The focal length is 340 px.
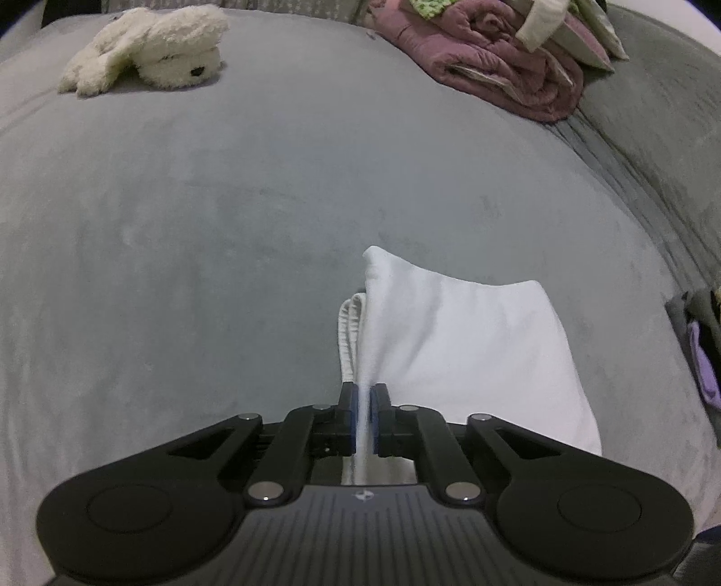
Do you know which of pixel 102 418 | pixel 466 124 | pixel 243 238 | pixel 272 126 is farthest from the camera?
pixel 466 124

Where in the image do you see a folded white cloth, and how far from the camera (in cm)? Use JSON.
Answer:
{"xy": [473, 352], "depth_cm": 19.0}

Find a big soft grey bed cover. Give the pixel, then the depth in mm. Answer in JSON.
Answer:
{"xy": [225, 235], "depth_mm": 203}

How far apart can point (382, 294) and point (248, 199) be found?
0.13m

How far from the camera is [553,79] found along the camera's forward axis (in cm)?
70.8

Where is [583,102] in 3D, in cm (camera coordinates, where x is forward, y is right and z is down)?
(74.1, 69.9, -65.8)

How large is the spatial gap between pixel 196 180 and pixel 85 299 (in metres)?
0.13

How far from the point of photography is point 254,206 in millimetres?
226

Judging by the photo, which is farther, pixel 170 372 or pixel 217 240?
pixel 217 240

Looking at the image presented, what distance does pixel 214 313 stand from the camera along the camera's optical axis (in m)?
0.17

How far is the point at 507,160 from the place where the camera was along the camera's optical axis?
47.9cm

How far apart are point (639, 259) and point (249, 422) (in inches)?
27.98

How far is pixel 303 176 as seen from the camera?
26.6 cm

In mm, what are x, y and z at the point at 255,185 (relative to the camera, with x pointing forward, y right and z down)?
(240, -85, -97)

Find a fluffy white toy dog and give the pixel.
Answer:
(153, 45)

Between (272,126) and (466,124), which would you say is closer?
(272,126)

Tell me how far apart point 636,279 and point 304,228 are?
54.6 centimetres

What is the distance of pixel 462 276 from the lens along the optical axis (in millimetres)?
260

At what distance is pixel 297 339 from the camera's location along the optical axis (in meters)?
0.18

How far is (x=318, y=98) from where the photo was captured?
1.254ft
